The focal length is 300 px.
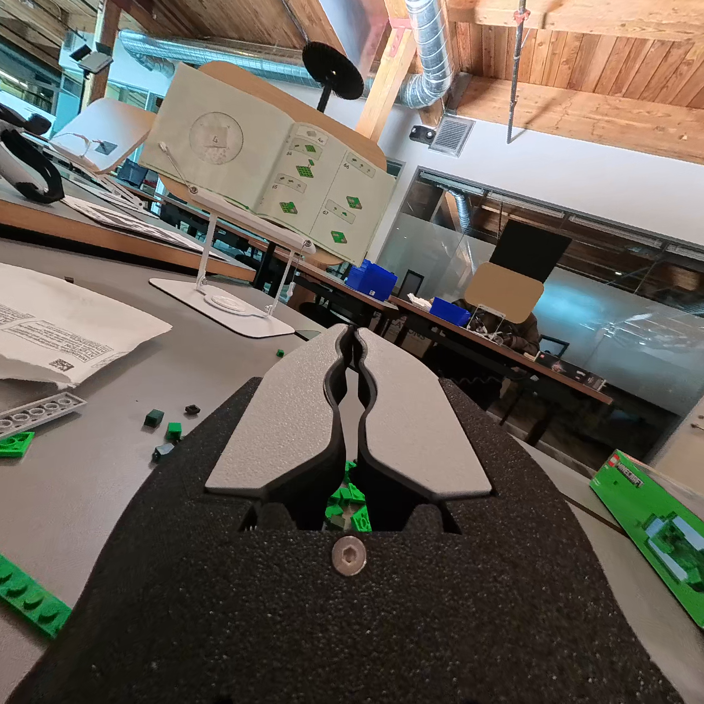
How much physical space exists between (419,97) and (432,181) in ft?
3.682

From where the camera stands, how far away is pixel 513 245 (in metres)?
1.457

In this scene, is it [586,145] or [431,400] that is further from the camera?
[586,145]

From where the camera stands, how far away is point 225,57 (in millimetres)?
4003

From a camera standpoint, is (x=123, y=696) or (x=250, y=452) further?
(x=250, y=452)

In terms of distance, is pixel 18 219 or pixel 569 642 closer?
pixel 569 642

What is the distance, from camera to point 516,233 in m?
1.426

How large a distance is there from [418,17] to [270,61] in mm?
2451

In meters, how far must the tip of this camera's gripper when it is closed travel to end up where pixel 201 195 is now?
0.457

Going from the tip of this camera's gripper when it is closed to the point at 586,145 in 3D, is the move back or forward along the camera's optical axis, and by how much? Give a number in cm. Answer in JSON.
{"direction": "forward", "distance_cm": 294.3}

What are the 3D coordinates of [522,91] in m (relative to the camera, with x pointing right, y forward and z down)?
(1.864, 3.232, -2.855)

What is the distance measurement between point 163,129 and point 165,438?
1.687 feet

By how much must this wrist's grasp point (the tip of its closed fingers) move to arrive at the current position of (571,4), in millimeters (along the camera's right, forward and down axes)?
(1539, 1928, -2429)

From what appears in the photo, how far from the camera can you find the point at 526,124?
10.679 feet

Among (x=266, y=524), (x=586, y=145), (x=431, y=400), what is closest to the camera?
(x=266, y=524)

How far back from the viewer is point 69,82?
4872 mm

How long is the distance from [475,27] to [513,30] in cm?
36.8

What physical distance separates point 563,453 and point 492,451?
430.8 centimetres

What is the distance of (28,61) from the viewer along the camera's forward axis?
467.5cm

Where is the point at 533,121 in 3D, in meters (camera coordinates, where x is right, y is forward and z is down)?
(1.977, 3.220, -2.508)

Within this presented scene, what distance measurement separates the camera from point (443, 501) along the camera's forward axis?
0.203ft

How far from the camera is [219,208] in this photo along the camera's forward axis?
47.3 centimetres

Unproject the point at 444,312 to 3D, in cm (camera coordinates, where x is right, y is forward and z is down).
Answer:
(56.0, 178.7, -23.8)

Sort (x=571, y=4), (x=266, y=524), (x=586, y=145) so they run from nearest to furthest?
(x=266, y=524), (x=571, y=4), (x=586, y=145)

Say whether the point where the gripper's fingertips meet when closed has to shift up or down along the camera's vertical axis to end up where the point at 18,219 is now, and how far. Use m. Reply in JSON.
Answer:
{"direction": "up", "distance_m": 0.174}

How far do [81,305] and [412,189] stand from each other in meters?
4.416

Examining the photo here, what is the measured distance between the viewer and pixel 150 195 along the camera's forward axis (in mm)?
3002
